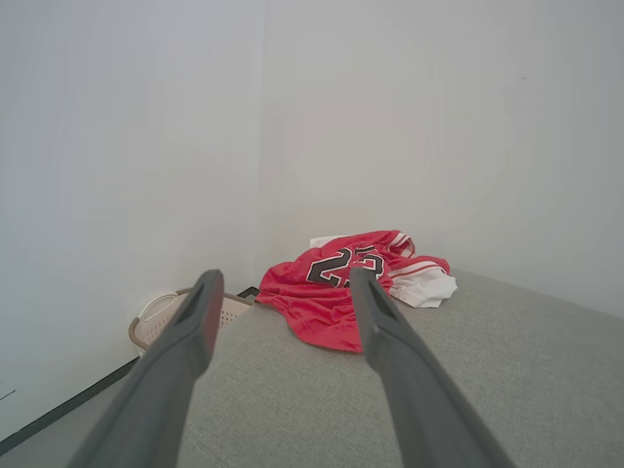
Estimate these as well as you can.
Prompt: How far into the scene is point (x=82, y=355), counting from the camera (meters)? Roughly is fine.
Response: 0.58 m

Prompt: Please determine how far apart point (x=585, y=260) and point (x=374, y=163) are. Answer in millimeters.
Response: 446 mm

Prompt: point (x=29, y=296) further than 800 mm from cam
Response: No

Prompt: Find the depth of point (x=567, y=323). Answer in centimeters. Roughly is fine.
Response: 42 cm

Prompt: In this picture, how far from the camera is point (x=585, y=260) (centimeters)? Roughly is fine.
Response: 62 cm

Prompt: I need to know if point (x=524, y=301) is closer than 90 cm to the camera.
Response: Yes

